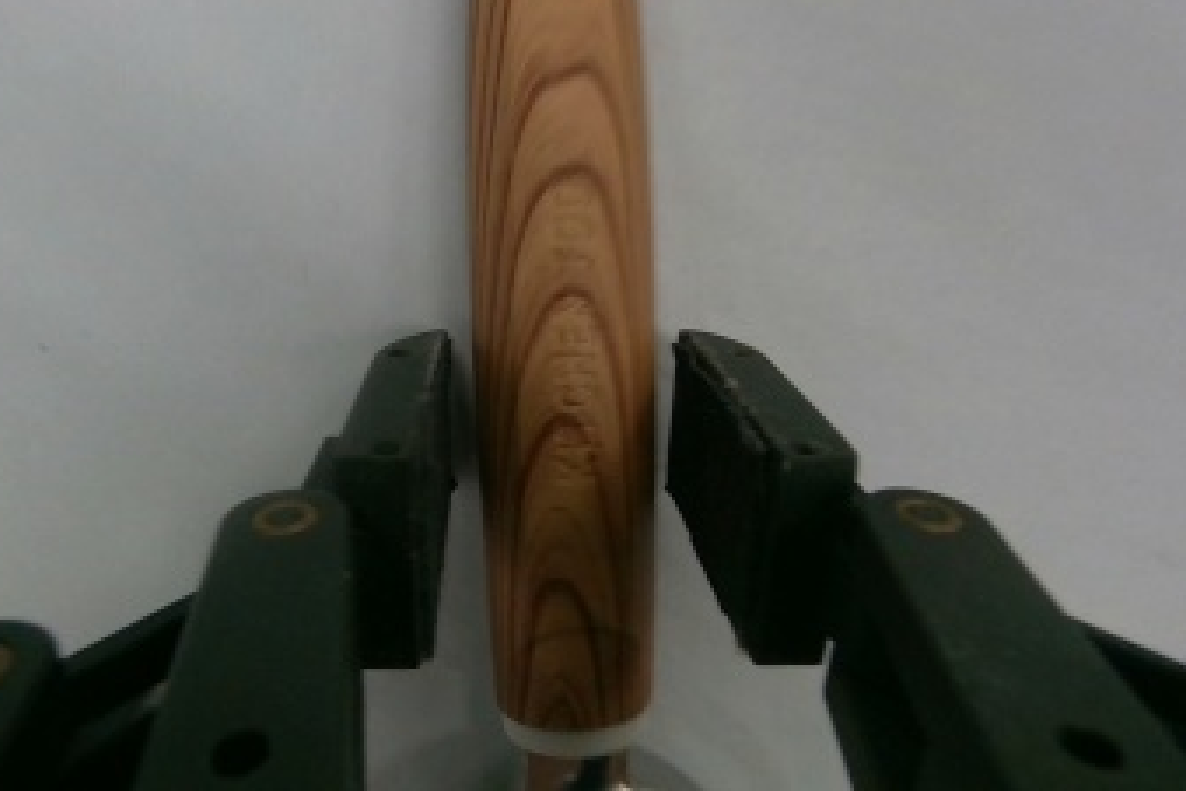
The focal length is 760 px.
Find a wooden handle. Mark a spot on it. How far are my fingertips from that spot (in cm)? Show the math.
Where the fingertips would meet: at (580, 414), depth ~ 11.2 cm
Wooden handle: at (561, 302), depth ~ 8.0 cm
Ahead = object depth - fingertip depth = 8.0 - 11.2 = -3.2 cm
Right of the fingertips ~ -0.4 cm
Down from the fingertips ~ -1.4 cm
Distance = sqrt(ahead**2 + right**2 + down**2) = sqrt((-3.2)**2 + (-0.4)**2 + (-1.4)**2) = 3.5 cm
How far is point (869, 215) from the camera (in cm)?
10.9
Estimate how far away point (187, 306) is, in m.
0.105
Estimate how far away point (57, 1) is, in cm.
9.9
